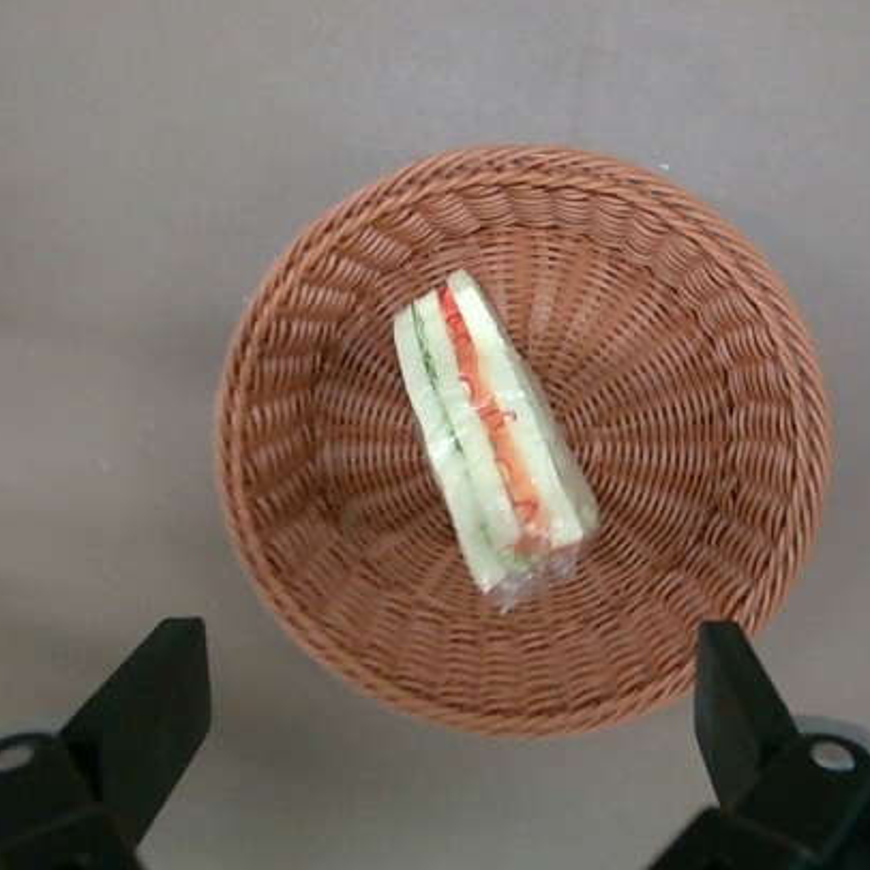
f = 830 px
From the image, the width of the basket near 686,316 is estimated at 28.9 cm.
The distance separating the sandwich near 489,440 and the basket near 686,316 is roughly 13.6 cm.
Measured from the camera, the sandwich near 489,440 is 35.1 cm away.
